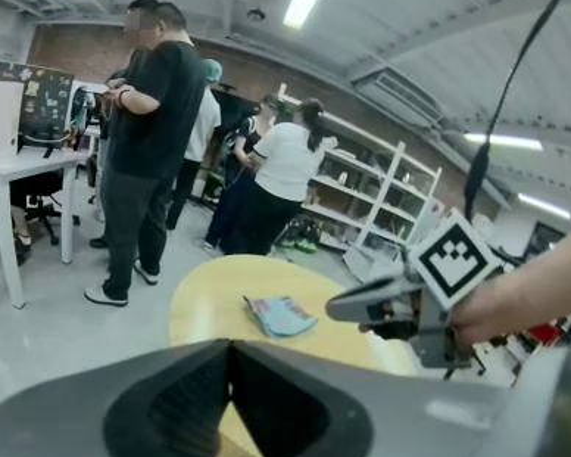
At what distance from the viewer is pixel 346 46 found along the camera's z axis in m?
2.63

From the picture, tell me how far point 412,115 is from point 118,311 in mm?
4571

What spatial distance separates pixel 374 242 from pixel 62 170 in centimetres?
442.9

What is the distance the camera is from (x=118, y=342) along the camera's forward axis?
0.81m

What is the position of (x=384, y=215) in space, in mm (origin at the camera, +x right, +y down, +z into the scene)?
(1910, -236, 4292)

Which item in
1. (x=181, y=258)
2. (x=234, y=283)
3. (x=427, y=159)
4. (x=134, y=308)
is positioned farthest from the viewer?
(x=427, y=159)

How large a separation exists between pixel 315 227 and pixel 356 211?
44.39 inches

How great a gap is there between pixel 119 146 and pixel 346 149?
3.58 meters

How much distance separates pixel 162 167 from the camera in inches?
34.71

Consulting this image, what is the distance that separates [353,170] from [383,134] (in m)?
0.92

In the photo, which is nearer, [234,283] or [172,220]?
[234,283]

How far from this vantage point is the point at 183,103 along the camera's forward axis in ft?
2.59

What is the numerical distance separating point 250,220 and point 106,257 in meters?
1.14

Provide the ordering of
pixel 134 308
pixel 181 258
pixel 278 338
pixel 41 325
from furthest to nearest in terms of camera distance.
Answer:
1. pixel 181 258
2. pixel 134 308
3. pixel 41 325
4. pixel 278 338

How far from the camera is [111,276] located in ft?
3.04

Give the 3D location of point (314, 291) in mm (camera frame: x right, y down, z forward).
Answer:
(88, 184, 659)

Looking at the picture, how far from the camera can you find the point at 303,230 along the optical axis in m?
3.20

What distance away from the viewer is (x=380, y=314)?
254mm

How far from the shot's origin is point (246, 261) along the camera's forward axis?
2.153ft

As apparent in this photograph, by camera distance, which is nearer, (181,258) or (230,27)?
(181,258)

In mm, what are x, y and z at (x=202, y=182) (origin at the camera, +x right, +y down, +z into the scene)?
(-1296, -753, 3308)

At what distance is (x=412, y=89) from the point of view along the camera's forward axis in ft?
9.23

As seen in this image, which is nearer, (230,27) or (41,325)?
(41,325)
